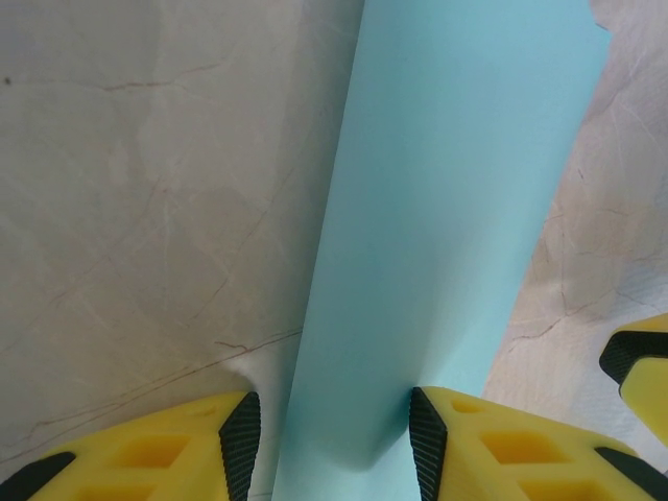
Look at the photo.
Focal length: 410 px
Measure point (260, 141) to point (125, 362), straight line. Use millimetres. 46 millimetres.
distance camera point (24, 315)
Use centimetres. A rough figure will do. 6 centimetres.
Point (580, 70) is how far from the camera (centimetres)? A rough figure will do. 11 centimetres.
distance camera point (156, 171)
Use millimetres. 65 millimetres.
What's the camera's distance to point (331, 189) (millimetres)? 82 millimetres.
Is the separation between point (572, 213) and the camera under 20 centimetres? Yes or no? Yes.
